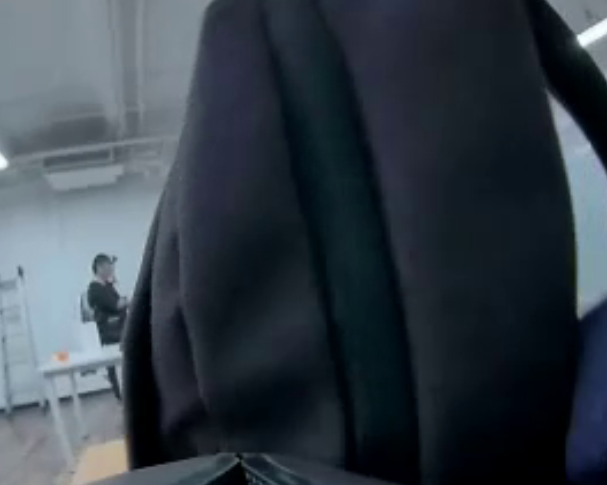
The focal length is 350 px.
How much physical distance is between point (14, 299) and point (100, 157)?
7.250ft

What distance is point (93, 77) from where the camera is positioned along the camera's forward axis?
3.185 m

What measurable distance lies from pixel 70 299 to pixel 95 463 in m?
4.305

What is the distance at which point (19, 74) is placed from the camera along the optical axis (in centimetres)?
259.7

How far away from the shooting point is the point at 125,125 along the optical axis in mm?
4119

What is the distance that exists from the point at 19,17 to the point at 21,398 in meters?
4.354

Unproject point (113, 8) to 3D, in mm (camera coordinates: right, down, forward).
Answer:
(-1497, -2051, 2419)

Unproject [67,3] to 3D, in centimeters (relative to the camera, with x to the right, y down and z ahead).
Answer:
(-180.7, -204.7, 218.9)

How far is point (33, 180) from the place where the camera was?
3916 millimetres

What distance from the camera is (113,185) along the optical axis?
4343 mm

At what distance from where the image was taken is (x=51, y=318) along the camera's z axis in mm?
3673

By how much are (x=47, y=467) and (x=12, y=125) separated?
375.7 centimetres

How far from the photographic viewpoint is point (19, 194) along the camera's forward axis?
12.489 ft

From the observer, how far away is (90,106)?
142.87 inches

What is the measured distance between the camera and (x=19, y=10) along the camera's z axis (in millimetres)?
1983

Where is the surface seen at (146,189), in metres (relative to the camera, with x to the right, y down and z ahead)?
(-2.147, -0.776, 4.494)

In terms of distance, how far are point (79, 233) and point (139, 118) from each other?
1.752m
